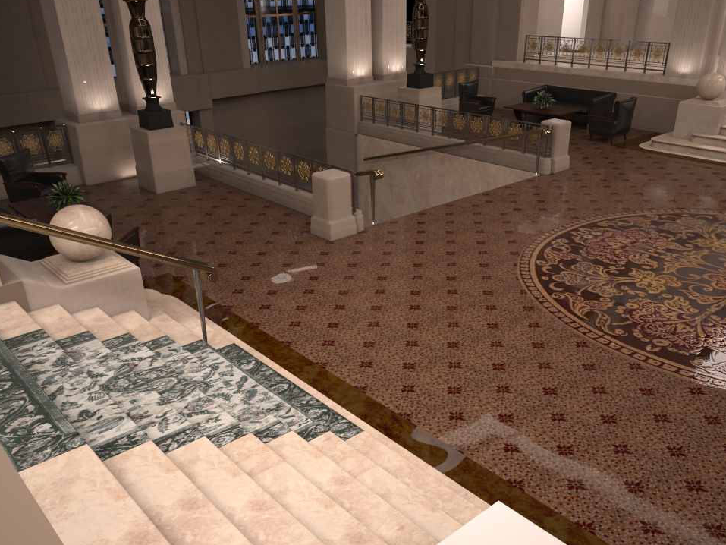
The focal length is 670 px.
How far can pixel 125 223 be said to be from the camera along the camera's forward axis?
9694 mm

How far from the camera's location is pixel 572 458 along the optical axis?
460cm

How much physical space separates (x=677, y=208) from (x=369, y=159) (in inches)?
266

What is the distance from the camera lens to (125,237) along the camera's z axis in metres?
7.68

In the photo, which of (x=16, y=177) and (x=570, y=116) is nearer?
(x=16, y=177)

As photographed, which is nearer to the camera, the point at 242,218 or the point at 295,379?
the point at 295,379

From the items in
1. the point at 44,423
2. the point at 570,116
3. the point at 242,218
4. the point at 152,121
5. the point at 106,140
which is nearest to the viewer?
the point at 44,423

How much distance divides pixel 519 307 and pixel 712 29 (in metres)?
10.0

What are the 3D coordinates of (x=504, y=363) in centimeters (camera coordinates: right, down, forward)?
(125, 80, 584)

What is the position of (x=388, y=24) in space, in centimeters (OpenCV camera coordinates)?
(57, -538, 1529)

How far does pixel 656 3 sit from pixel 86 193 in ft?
55.1

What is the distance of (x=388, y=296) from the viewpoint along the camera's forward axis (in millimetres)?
7201

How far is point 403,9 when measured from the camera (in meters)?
15.5

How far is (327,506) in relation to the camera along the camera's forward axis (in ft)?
11.2

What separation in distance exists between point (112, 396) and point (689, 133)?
489 inches

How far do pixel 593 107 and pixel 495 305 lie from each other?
370 inches

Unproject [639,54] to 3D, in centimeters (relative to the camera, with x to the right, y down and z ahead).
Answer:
(596, -466, 1489)

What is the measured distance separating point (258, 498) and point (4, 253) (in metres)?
5.86

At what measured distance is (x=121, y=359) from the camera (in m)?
4.90

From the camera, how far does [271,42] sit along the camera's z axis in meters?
21.9

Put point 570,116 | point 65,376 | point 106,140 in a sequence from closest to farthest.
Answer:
point 65,376, point 106,140, point 570,116

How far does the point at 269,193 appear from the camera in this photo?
34.5ft

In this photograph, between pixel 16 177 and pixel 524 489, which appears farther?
pixel 16 177
